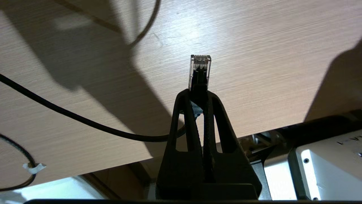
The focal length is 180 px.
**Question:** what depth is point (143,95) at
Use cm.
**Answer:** About 27.6cm

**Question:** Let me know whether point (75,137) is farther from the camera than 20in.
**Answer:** No

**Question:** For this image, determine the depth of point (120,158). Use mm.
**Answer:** About 341mm

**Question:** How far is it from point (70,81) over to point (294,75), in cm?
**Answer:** About 32.3cm

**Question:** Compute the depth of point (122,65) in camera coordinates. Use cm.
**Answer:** About 24.8cm

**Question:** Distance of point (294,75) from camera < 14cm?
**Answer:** No

